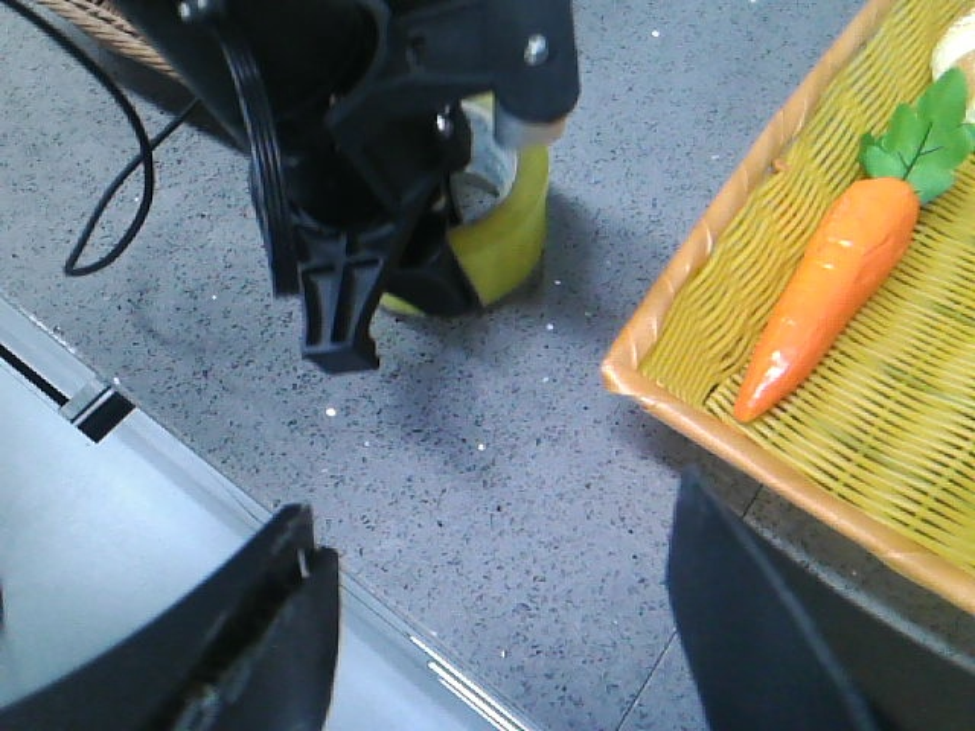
Suppose someone pokes the yellow basket at <869, 448> so it slides left in the picture; does it go toward the centre or away from the centre of the frame?
Answer:
toward the centre
Reading the photo left to right like a line of English text, do you come to the toy carrot before or after the photo's centre?
Answer:
after
